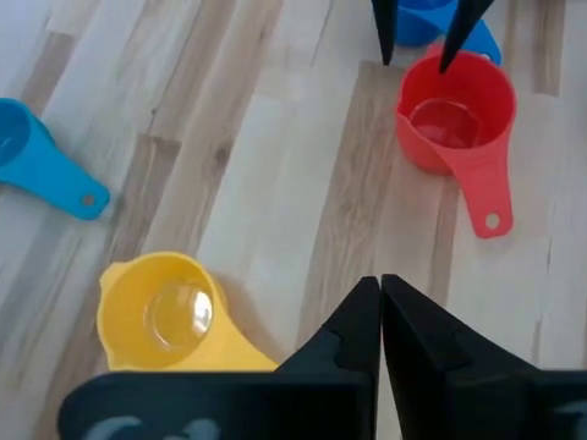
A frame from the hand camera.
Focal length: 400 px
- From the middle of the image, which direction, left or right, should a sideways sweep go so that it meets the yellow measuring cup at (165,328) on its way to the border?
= left
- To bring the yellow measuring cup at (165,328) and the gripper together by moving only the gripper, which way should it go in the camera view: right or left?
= left
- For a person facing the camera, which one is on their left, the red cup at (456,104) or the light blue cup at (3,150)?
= the red cup
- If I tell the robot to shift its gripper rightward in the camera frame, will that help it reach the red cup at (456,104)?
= yes
